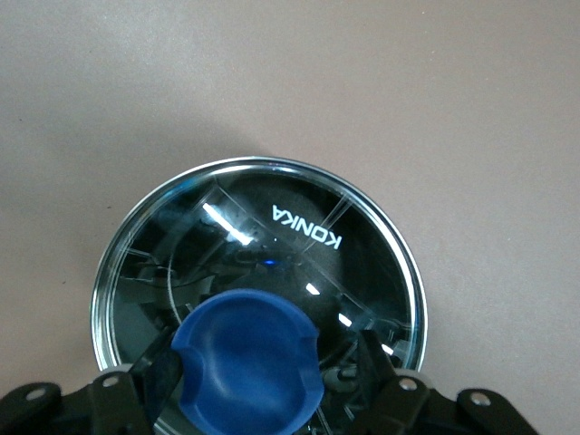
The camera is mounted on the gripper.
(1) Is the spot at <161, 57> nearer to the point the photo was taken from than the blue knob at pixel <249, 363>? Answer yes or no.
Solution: no
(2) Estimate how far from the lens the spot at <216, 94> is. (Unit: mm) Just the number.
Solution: 252
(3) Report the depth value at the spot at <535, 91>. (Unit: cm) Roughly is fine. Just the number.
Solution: 25
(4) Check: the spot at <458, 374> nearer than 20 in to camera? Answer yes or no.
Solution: yes
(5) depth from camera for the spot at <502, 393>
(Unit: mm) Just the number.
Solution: 270
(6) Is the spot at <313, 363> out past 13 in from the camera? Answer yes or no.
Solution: no
